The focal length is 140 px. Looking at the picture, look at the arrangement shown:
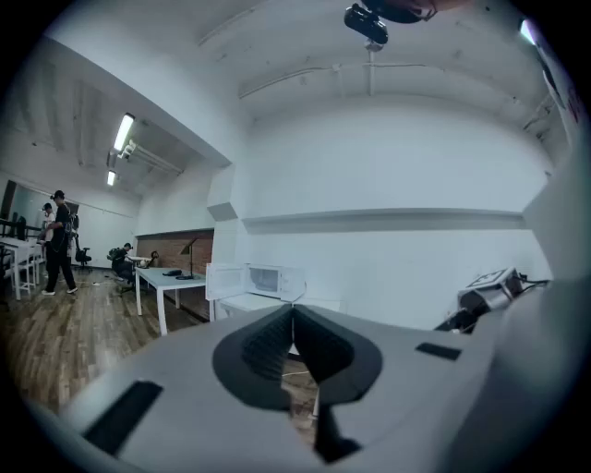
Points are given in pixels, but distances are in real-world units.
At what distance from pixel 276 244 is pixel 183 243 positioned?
1.927 m

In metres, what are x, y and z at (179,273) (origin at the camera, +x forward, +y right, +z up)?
(1.434, -1.466, -0.473)

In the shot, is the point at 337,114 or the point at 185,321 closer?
the point at 337,114

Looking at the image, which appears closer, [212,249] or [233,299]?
[233,299]

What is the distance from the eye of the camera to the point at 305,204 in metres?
1.226

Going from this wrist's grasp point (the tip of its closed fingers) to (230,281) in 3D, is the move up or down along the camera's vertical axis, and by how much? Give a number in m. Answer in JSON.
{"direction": "down", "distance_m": 0.281}

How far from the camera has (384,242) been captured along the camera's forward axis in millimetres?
1088

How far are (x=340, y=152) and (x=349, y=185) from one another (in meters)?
0.375

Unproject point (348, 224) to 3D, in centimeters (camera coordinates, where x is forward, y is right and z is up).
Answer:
(122.5, 48.4, 11.5)

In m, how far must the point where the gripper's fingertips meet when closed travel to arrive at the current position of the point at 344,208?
1.104

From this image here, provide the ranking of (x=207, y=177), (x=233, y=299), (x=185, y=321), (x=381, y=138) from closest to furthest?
(x=233, y=299)
(x=381, y=138)
(x=185, y=321)
(x=207, y=177)

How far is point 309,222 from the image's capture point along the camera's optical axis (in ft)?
4.444

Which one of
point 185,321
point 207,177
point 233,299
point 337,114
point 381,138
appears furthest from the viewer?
point 207,177

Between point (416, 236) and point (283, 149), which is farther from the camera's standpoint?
point (283, 149)

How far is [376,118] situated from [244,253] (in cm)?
208.5

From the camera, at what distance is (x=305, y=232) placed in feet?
4.441

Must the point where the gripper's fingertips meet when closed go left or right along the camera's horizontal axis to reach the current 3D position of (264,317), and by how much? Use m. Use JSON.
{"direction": "left", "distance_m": 0.029}

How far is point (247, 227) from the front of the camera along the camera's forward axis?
1.553 metres

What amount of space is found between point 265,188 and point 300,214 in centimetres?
49.8

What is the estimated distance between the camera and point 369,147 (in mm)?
1096

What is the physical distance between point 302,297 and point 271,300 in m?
0.263

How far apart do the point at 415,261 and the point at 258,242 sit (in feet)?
5.079

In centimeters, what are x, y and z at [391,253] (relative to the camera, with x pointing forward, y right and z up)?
(105.1, 82.5, -14.6)

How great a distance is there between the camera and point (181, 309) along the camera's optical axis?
1888 millimetres

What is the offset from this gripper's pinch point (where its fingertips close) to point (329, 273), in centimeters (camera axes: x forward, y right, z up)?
(109.8, 29.3, -28.2)

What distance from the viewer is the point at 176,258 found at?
83.84 inches

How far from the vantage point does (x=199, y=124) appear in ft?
3.166
